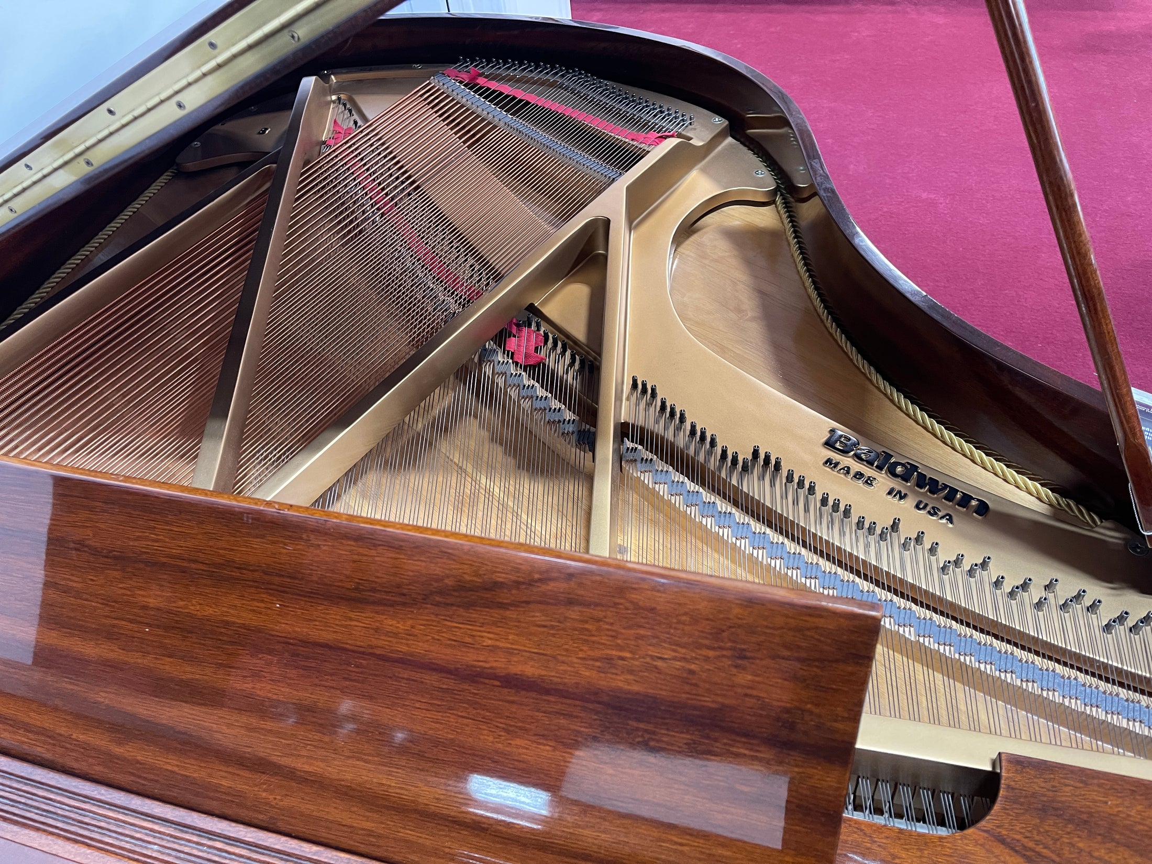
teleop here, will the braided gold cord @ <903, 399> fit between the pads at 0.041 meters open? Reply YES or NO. YES
